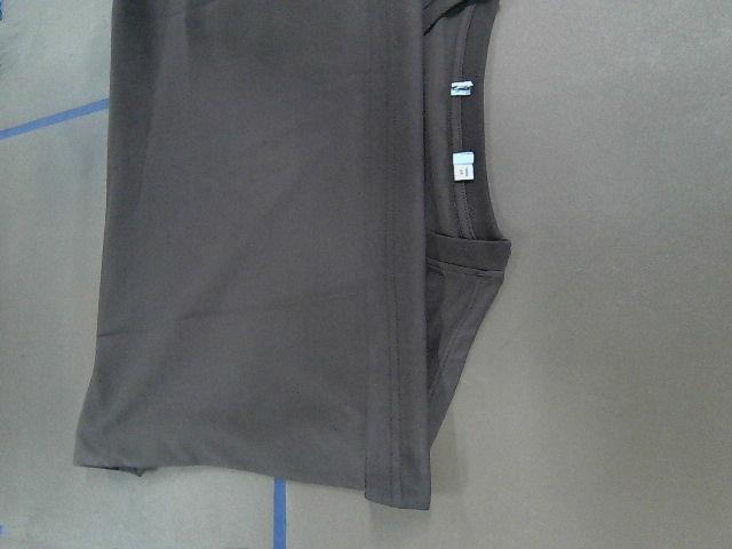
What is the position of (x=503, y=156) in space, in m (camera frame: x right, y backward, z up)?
(0.086, -0.332, 0.073)

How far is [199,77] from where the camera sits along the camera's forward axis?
1.466 feet

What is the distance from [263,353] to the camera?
14.95 inches

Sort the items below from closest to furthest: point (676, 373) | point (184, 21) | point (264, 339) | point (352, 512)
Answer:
point (676, 373) → point (352, 512) → point (264, 339) → point (184, 21)

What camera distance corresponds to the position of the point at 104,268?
0.464 meters

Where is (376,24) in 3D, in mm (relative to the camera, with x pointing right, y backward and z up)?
(7, -380, 178)

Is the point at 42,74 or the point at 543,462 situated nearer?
the point at 543,462

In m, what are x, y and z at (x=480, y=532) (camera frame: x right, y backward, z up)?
(0.066, -0.306, -0.150)

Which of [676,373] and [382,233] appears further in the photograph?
[382,233]

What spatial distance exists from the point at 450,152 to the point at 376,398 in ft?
0.541

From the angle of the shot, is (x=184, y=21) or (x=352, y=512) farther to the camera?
(x=184, y=21)

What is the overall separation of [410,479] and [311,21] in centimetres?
33.7

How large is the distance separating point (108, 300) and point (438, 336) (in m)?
0.298

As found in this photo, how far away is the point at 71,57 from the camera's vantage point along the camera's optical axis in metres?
0.528

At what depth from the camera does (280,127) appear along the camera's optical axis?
40.2 cm

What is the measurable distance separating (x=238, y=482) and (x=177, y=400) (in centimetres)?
7.9

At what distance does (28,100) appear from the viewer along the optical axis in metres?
0.548

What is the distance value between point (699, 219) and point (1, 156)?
631mm

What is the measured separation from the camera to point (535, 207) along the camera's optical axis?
32.0 cm

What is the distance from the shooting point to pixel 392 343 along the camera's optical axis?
1.110 feet

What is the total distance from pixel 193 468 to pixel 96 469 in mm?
102

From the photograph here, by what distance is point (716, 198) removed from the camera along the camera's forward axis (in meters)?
0.281

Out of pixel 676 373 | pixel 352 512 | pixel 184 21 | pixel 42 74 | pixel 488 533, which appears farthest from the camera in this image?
pixel 42 74
